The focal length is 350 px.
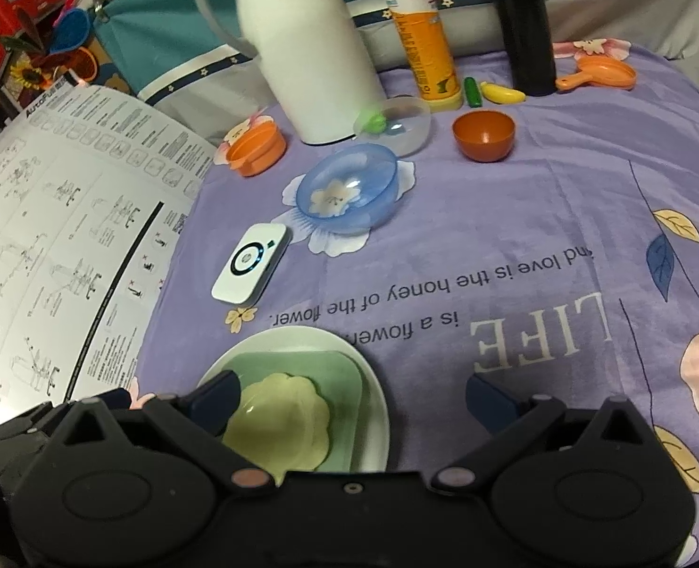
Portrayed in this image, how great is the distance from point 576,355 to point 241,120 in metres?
0.669

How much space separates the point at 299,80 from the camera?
0.386m

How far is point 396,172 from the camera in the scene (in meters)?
0.296

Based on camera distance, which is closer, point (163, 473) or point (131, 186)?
point (163, 473)

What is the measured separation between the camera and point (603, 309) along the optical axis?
19.9 centimetres

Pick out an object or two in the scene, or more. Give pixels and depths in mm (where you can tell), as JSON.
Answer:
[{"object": "orange dish", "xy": [256, 147]}, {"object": "yellow bottle", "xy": [426, 41], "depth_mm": 321}, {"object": "small orange bowl", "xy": [483, 133], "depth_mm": 325}, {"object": "white jug", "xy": [311, 60], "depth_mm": 363}, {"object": "blue bowl", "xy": [348, 189], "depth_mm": 381}, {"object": "clear bowl", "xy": [398, 121]}]

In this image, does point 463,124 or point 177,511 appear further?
point 463,124

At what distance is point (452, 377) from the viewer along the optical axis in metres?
0.224

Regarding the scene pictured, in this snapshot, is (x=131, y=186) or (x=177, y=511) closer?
(x=177, y=511)

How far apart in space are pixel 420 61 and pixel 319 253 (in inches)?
10.17

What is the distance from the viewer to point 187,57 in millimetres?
518

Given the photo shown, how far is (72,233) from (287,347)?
426mm

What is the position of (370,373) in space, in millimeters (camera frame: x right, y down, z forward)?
(14, 60, 228)

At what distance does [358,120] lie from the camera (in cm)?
41.8

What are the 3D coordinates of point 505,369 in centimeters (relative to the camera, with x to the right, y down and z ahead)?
(10.3, 5.6, 21.2)

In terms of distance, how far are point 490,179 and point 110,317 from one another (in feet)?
1.656

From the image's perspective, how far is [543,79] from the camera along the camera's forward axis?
33.9cm

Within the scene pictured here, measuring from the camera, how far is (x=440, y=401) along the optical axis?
8.57 inches
